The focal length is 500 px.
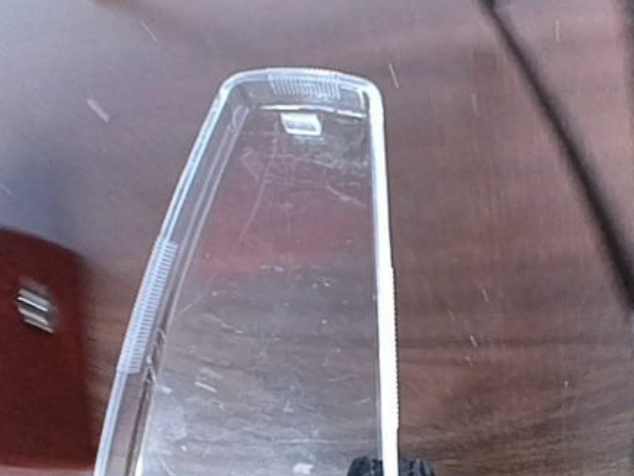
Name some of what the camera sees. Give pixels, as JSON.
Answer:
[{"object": "clear cover", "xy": [260, 333]}]

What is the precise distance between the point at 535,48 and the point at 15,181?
0.951ft

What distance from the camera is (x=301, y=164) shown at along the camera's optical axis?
209 mm

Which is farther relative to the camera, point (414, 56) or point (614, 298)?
point (414, 56)

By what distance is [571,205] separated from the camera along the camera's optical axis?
0.168 meters

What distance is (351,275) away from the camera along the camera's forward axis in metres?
0.187

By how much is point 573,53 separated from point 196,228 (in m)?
0.182

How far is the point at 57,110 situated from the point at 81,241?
95 mm

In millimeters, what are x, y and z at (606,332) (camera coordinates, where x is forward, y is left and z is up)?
(151, -100, -35)

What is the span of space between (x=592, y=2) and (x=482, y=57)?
0.066 m

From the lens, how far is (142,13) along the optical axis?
0.272 m

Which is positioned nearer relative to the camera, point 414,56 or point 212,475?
point 212,475

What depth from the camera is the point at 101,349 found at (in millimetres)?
208

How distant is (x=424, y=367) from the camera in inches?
6.61

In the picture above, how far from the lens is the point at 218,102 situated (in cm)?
22.9

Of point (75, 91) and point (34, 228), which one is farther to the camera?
point (75, 91)

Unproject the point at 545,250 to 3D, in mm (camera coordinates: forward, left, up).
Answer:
(167, -82, -5)

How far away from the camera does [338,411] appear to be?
17.4 centimetres
